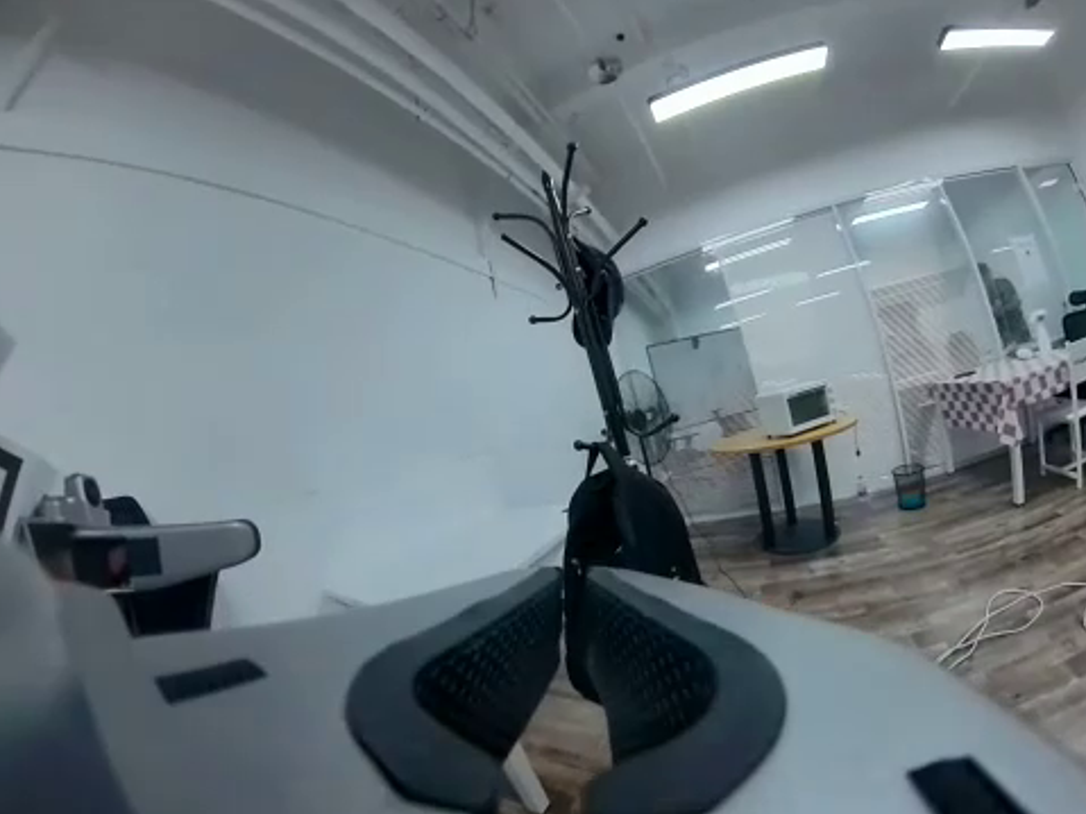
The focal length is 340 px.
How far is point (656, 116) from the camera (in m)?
1.74
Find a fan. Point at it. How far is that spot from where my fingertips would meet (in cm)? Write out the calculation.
Where the fingertips would meet: at (561, 568), depth ≈ 10.7 cm
Fan: at (649, 416), depth ≈ 288.6 cm
Ahead = object depth - fingertip depth = 288.6 - 10.7 = 277.9 cm
Right of the fingertips ≈ 58.3 cm
Down from the fingertips ≈ 1.9 cm
Straight-line distance = √(ahead² + right² + down²) = √(277.9² + 58.3² + 1.9²) = 284.0 cm
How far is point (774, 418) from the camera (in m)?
1.85
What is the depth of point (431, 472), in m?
1.38
